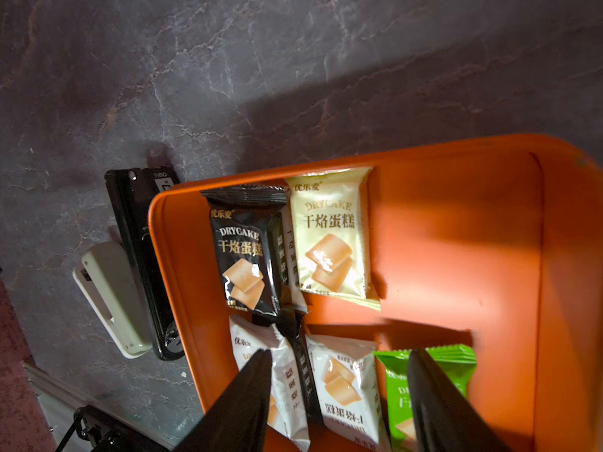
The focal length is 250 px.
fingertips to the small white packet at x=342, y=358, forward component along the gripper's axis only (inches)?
1.6 inches along the approach axis.
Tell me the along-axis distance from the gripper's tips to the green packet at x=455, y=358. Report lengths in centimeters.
Estimated 3.0 centimeters.
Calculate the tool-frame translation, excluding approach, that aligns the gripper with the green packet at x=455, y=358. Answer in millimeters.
In the gripper frame, pointing the fingers straight at the green packet at x=455, y=358 calls for a shift of 64 millimeters to the right and 36 millimeters down.
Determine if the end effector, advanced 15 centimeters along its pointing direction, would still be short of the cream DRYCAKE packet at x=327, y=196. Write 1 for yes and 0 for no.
0
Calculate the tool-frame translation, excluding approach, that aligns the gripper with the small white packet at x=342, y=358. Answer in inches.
The gripper should go 0.1 inches to the right and 2.1 inches down.
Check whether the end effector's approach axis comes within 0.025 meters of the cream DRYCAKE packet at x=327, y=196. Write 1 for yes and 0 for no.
0
